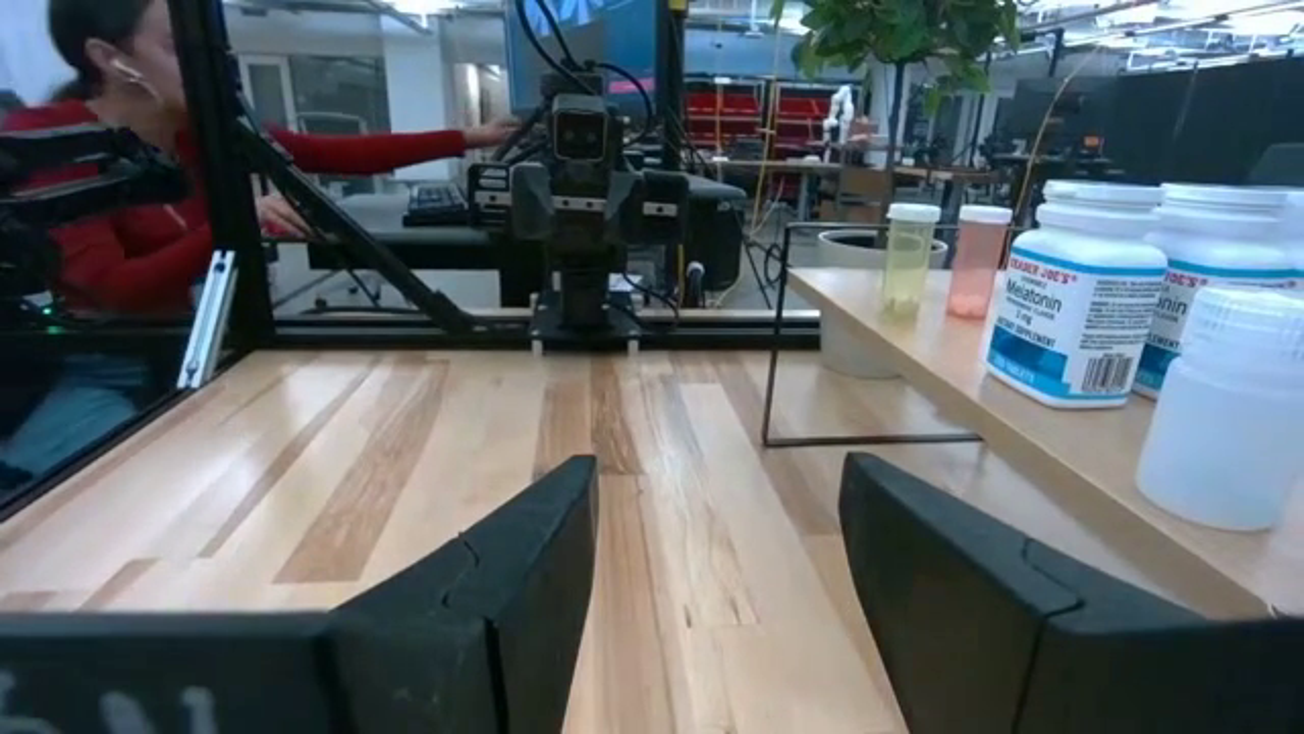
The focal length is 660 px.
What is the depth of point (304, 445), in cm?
52.3
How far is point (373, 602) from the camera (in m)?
0.061
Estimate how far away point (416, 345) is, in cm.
75.7
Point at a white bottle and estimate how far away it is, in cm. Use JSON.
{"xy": [1084, 276], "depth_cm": 23.3}
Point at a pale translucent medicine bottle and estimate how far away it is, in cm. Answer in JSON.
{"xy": [911, 217], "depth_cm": 35.5}
